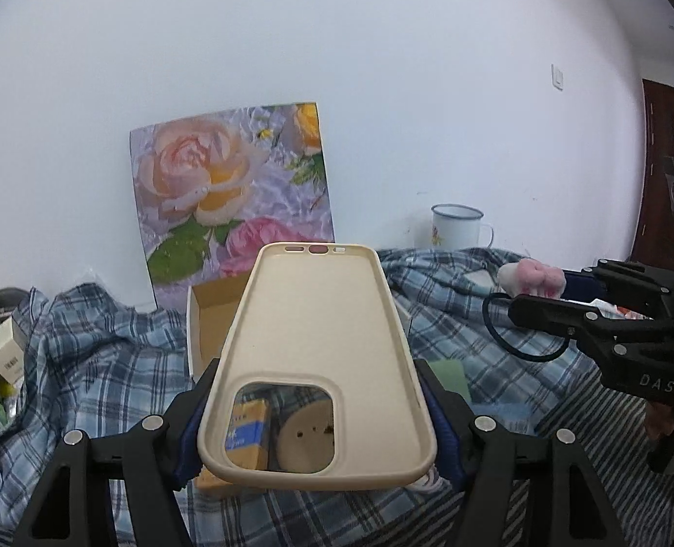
Input: Hey, which is nearer the camera, the beige phone case @ (319, 369) or the surface at (516, 73)?
Output: beige phone case @ (319, 369)
Input: Is the camera more than 50 cm away from the surface at (187, 216)?
Output: no
Input: In terms of distance from the camera, does the surface at (468, 326) exceed the surface at (490, 498)?
Output: yes
Input: What's the z-distance of the surface at (503, 477) from the camera (cm)?
Output: 5.2
